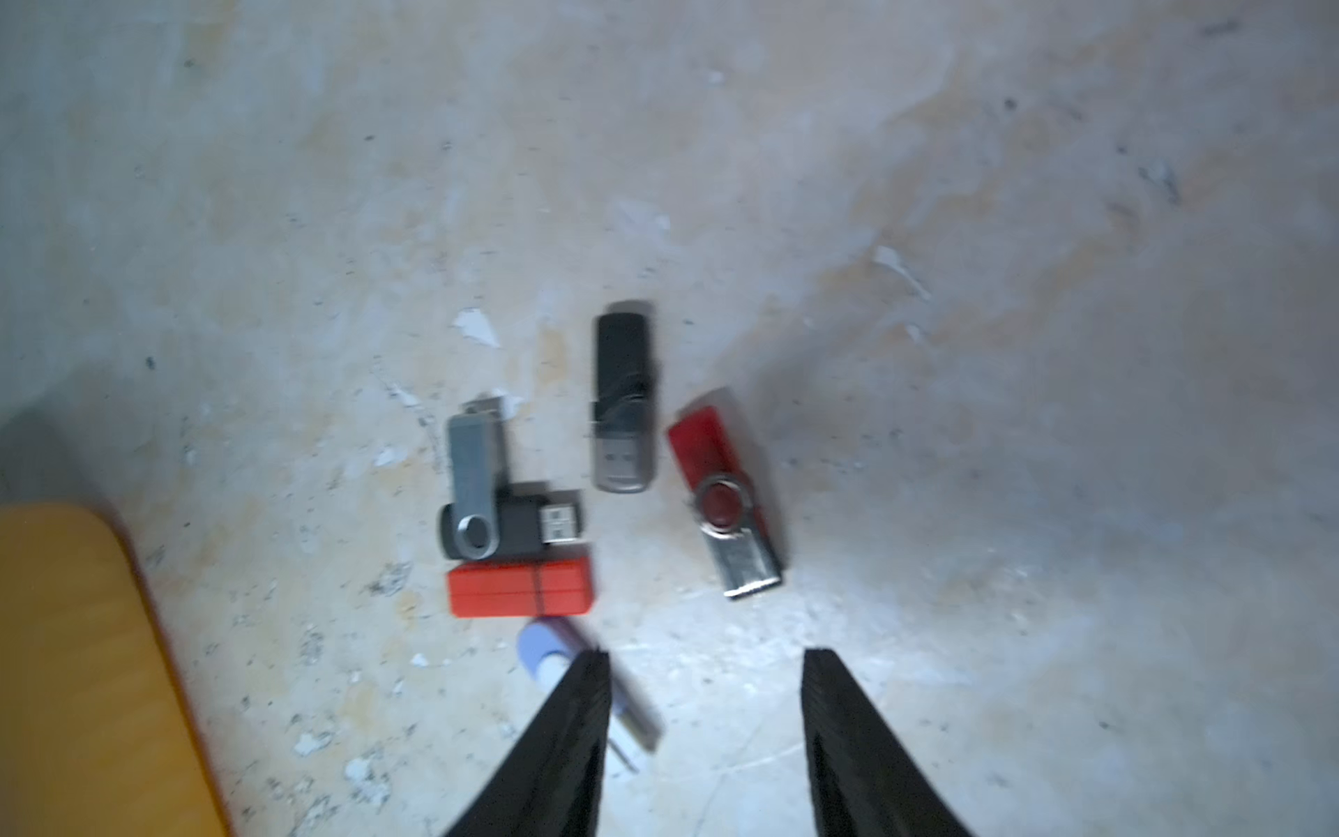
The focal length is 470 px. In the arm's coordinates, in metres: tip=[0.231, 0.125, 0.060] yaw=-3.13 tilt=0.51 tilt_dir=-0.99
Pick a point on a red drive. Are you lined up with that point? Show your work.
Red drive: at (727, 513)
Spot straight below the gripper: (747, 583)
Gap right in the image ≈ -0.006 m
Gap up in the image ≈ 0.020 m
Image right, in the arm's axes = (cos(yaw), sin(yaw)) = (cos(-3.13), sin(-3.13)) = (-1.000, -0.012)
Image up, in the arm's axes = (-sin(yaw), cos(yaw)) = (0.012, -1.000)
Move = gap right × image right + gap up × image up = -0.006 × (-1.000, -0.012) + 0.020 × (0.012, -1.000) = (0.006, -0.020) m
Goal = tip + move = (0.231, 0.125) + (0.006, -0.020) = (0.237, 0.105) m
Length of the move = √(0.006² + (-0.020)²) = 0.021 m
Lined up (within 0.02 m)? 0.021 ≥ 0.02, so no
